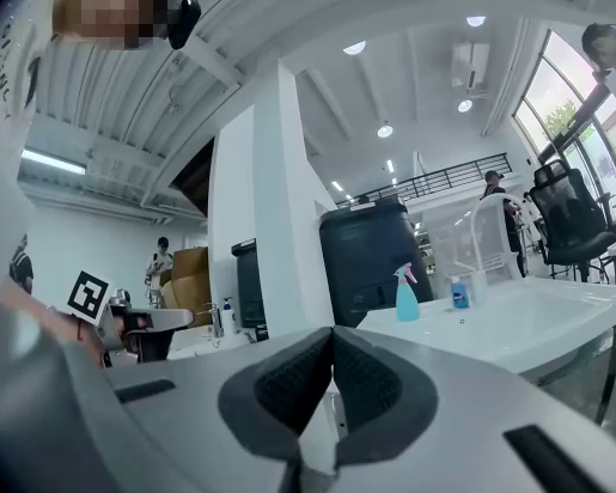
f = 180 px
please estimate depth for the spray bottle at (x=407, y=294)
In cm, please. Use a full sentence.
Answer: The z-distance from the camera to the spray bottle at (x=407, y=294) is 57.0 centimeters.
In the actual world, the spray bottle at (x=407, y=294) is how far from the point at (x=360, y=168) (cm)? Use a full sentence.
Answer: distance from the spray bottle at (x=407, y=294) to the point at (x=360, y=168) is roughly 640.7 centimeters
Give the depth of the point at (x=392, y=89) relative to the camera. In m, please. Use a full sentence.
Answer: From the viewpoint of this photo, the point at (x=392, y=89) is 3.648 meters away.
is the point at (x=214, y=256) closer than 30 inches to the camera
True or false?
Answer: false
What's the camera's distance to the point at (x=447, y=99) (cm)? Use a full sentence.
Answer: The distance between the lens and the point at (x=447, y=99) is 351.0 centimeters.
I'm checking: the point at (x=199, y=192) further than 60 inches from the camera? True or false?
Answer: true
